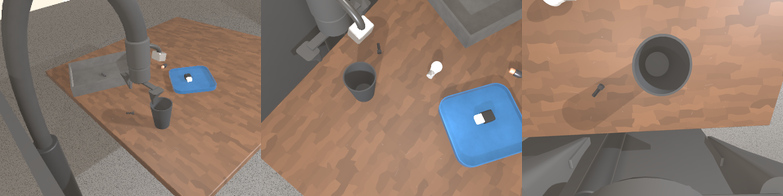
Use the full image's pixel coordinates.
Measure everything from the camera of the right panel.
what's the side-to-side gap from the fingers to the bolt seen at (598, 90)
Roughly 4.0in left.
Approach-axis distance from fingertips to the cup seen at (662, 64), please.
Looks like 5.7in.
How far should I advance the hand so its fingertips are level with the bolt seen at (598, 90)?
Roughly 5.4in ahead of the tips.
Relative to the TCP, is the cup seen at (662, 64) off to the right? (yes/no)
yes
